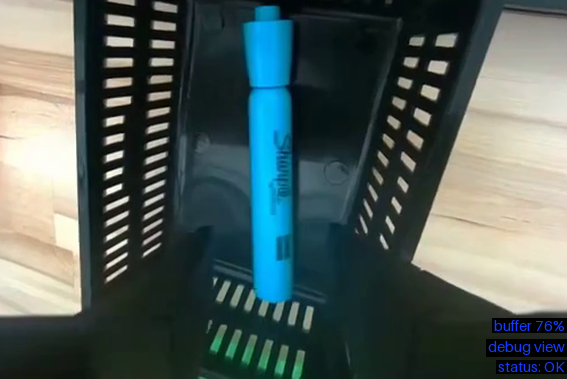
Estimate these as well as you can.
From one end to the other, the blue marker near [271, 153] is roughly 0.12 m.
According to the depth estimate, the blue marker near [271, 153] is 0.15 m from the camera.
